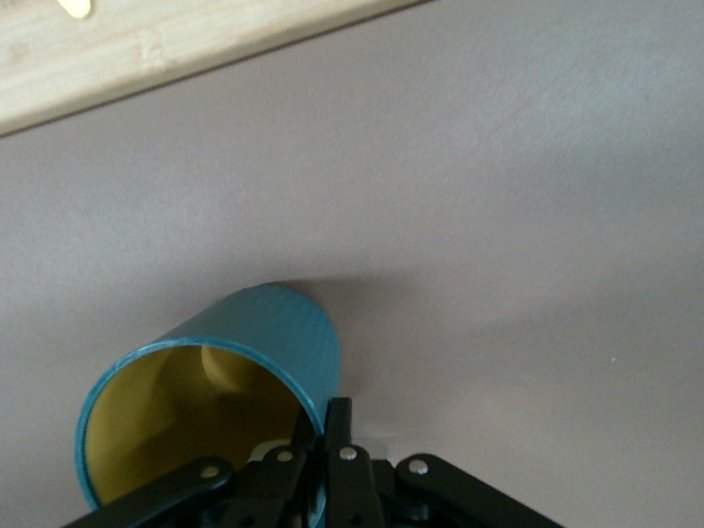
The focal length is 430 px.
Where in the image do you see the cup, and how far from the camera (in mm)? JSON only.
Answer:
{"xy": [210, 385], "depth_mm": 213}

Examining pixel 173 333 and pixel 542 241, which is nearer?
pixel 173 333

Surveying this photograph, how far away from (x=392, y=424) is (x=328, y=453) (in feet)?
0.376

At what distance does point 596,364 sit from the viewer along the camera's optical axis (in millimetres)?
212

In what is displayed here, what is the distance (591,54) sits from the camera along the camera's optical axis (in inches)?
7.59

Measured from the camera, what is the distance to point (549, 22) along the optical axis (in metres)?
0.193

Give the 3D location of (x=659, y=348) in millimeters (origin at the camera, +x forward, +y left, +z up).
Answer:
(208, -151, -41)

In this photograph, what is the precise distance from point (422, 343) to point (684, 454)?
0.144m

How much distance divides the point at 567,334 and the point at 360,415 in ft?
0.372

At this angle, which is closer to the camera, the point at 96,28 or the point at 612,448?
the point at 96,28

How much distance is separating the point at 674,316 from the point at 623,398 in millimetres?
48

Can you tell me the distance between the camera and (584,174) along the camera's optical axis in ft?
0.657

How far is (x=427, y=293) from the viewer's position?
0.216 meters

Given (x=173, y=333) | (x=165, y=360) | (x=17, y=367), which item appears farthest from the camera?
(x=17, y=367)

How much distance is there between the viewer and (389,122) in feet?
0.675

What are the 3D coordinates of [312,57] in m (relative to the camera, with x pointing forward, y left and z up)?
(0.202, 0.020, 0.099)

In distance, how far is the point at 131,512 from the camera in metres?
0.095

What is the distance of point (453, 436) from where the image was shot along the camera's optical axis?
22.4cm
